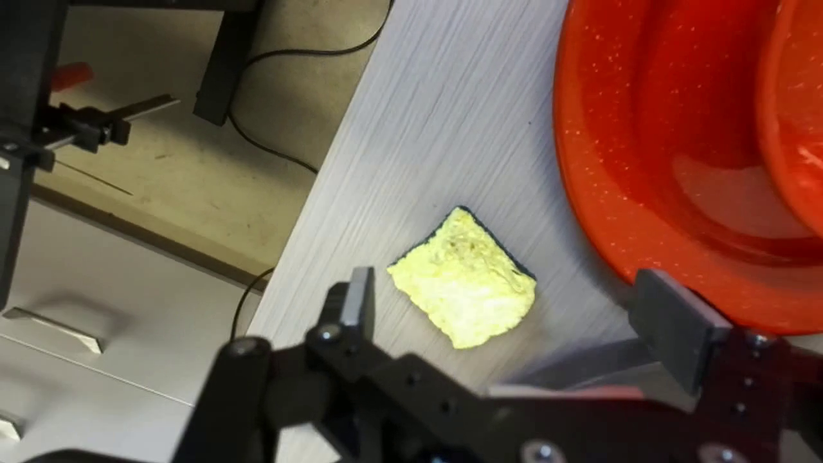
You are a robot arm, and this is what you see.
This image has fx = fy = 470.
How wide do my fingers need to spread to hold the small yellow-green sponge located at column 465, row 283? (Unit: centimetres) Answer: Roughly 6.5 cm.
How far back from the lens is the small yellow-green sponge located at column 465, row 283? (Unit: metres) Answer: The depth is 0.237 m.
